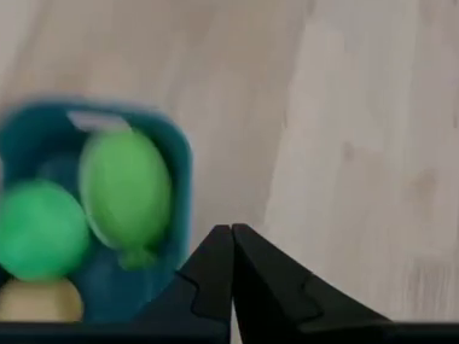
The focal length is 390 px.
**Question:** Do you know how wide the bright green ball is? No need to be exact.
**Answer:** Close to 5 centimetres.

**Question:** How far from the camera would you say the bright green ball is? No need to be exact.
**Answer:** I'd estimate 19 centimetres.

